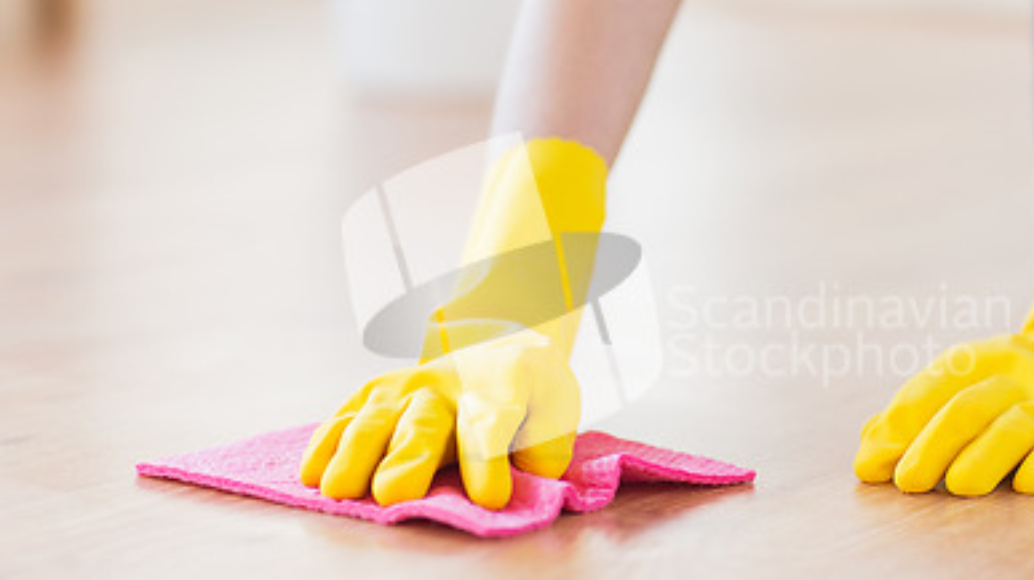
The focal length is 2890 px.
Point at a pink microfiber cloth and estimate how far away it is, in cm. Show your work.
Location: (447, 490)
Endpoints: (137, 469), (746, 479)
Apparent size = sqrt((746 - 137)**2 + (479 - 469)**2) = 609 px
True size ~ 29.9 cm
Distance from the camera = focal length * true size / apparent size = 2890 * 29.9 / 609 = 141.9 cm
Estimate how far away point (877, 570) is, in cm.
132.1
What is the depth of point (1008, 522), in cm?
138.0
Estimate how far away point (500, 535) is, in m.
1.35
